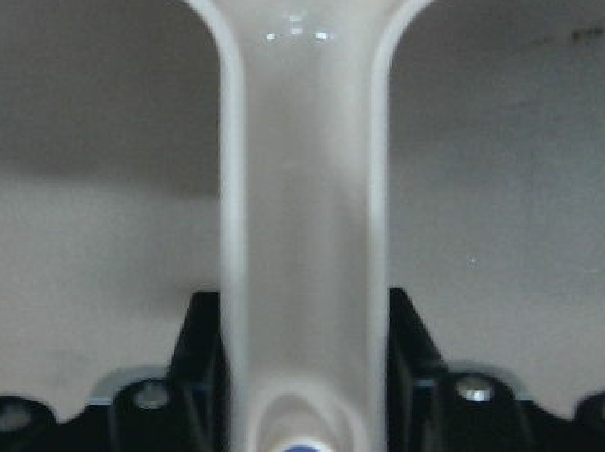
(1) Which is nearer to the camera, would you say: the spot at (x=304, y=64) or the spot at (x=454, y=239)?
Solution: The spot at (x=304, y=64)
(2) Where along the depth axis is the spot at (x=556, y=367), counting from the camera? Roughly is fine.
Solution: 10 inches
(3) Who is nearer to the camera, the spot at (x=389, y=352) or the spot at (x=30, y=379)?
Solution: The spot at (x=389, y=352)
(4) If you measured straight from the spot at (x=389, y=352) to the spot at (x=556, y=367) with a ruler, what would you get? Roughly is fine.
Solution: 5 inches
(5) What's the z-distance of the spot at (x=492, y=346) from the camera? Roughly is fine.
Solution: 10 inches
